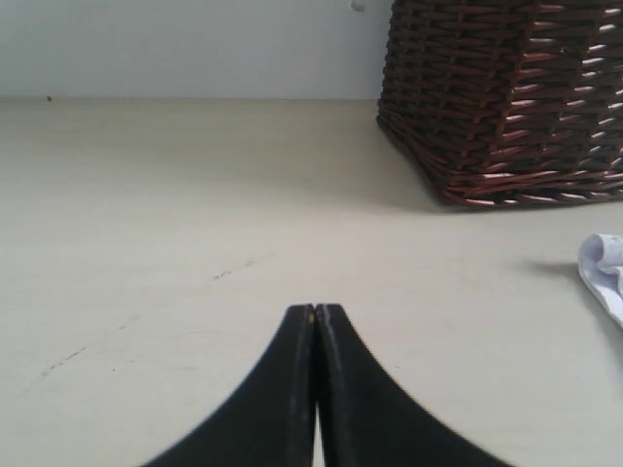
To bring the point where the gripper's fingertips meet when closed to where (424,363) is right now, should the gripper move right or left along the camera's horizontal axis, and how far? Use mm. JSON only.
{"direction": "right", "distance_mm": 73}

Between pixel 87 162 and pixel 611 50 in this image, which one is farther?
pixel 87 162

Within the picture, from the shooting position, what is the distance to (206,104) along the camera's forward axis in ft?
2.063

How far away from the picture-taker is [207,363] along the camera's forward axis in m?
0.303

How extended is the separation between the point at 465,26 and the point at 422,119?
0.111 metres

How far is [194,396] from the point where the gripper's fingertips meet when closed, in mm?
195

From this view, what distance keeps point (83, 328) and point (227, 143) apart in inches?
10.94

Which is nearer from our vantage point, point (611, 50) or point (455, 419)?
point (455, 419)

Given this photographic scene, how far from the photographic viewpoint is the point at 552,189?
1.493 feet

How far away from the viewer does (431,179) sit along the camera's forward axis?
473 millimetres

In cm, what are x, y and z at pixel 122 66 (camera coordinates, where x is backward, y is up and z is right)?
(-60.5, 18.2, -23.5)

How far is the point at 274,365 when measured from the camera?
0.086m

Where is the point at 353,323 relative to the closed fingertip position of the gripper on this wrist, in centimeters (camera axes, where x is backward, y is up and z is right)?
(-21.7, -4.6, 2.9)

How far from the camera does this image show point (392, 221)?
1.435 feet

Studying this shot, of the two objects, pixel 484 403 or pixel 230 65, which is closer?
pixel 484 403

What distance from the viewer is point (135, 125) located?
56.6cm

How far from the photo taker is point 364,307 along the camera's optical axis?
1.144 feet

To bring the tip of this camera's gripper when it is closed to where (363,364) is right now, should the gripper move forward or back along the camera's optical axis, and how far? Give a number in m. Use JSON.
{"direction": "back", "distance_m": 0.033}

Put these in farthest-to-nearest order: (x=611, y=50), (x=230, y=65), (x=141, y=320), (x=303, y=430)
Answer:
(x=230, y=65) → (x=611, y=50) → (x=141, y=320) → (x=303, y=430)

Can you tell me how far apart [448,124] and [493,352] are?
0.212 metres

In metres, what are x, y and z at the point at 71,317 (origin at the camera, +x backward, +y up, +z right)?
(-0.328, -0.072, -0.161)

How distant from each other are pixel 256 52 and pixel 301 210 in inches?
10.59

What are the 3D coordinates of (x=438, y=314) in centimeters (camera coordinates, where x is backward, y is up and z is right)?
(-34.7, -7.4, 9.3)

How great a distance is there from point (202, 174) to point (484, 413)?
33.1cm

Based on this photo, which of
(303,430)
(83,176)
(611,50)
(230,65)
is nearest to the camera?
(303,430)

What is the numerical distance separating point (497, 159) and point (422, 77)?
0.114 m

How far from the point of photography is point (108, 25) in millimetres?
575
